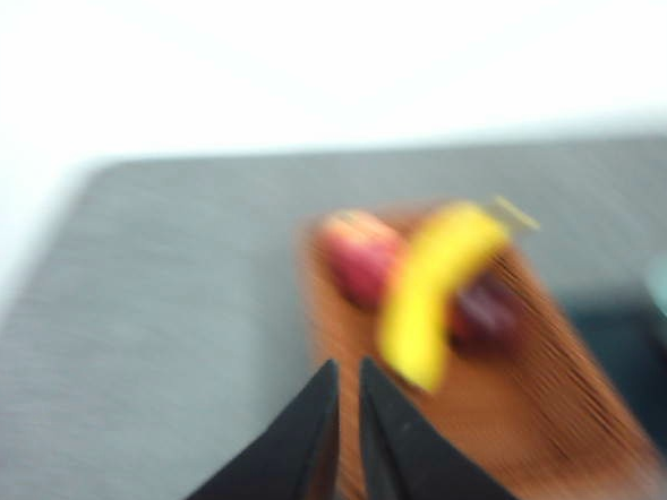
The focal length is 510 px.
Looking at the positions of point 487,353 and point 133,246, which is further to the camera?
point 133,246

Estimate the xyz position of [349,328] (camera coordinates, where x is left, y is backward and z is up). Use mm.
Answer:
(-14, -460, -71)

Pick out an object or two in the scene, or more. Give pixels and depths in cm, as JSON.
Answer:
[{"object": "wicker basket", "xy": [522, 408], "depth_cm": 39.8}]

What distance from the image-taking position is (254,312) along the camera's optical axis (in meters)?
0.510

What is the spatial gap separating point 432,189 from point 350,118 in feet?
0.508

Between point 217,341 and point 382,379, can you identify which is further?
point 217,341

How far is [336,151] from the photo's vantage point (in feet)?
2.468

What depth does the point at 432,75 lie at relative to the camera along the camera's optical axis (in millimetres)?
695

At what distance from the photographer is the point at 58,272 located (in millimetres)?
572

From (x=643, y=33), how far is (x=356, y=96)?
0.394 metres

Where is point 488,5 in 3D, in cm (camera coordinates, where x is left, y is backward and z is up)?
(-19.5, -64.5, 30.9)

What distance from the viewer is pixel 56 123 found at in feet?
2.262

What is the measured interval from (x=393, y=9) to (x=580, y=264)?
0.381 meters

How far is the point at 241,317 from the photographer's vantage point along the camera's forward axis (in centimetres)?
50.7

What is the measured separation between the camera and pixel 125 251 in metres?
0.602

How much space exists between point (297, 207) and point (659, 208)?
45.2cm

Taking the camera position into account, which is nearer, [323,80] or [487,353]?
[487,353]

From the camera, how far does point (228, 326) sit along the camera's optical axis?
0.497 metres
